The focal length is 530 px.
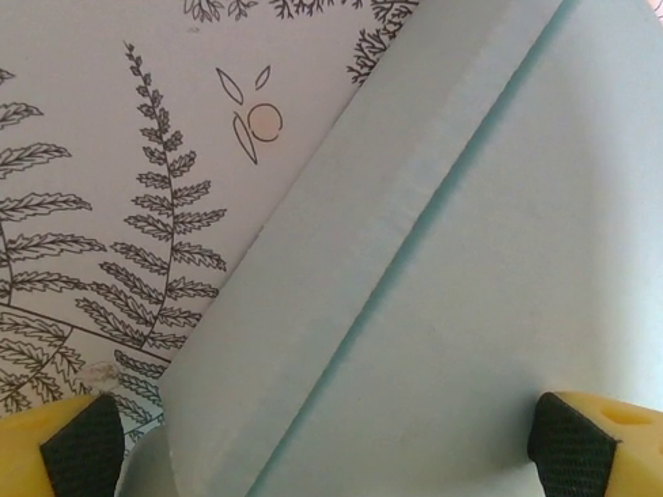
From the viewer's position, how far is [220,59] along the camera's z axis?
0.318ft

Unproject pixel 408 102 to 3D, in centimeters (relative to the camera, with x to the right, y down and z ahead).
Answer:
(1.2, -2.3, 8.3)

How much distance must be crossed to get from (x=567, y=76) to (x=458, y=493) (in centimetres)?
7.0

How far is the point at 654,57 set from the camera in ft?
0.28

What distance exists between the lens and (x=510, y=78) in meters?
0.08

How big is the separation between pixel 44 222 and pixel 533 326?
0.280 ft

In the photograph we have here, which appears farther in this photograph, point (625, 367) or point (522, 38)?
point (625, 367)

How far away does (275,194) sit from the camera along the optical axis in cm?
10.7

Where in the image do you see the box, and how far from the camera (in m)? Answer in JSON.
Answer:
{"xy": [324, 306], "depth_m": 0.072}

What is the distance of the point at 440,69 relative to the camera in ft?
0.27

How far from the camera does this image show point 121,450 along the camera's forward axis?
0.10 meters

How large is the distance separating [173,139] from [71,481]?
0.192ft

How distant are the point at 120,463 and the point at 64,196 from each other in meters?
0.05

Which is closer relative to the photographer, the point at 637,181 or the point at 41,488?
the point at 41,488

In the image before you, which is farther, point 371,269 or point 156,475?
point 156,475

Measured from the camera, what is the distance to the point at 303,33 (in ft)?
0.34

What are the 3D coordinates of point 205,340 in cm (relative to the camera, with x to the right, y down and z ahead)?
(-2.3, 1.6, 9.5)

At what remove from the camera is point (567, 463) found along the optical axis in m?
0.08
